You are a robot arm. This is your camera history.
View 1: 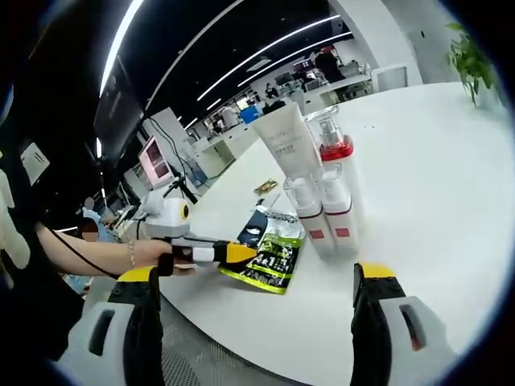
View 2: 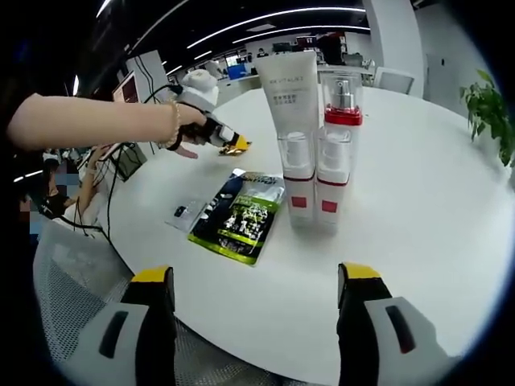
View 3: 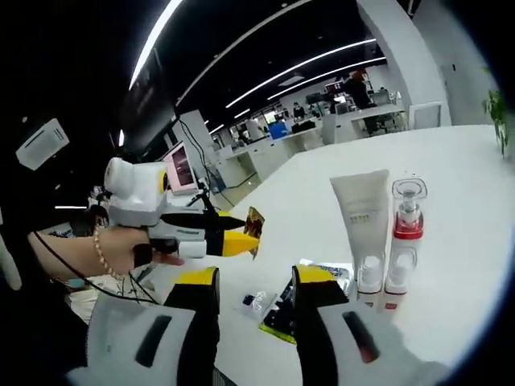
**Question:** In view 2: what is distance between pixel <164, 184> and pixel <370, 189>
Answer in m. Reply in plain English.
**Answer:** I get 0.426 meters.

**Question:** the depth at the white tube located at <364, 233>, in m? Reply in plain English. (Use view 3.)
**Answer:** 0.151 meters or so.

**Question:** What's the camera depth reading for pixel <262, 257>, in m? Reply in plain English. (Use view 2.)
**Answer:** Depth: 0.190 meters.

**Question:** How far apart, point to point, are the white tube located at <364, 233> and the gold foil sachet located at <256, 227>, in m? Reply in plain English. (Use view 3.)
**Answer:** Straight line: 0.135 meters.

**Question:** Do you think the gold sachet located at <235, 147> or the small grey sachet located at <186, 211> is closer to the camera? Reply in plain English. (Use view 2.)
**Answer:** Should be the small grey sachet.

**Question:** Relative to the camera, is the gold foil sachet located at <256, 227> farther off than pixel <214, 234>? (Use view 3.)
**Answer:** Yes.

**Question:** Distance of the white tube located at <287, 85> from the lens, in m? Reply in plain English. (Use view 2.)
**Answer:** Estimated at 0.136 meters.

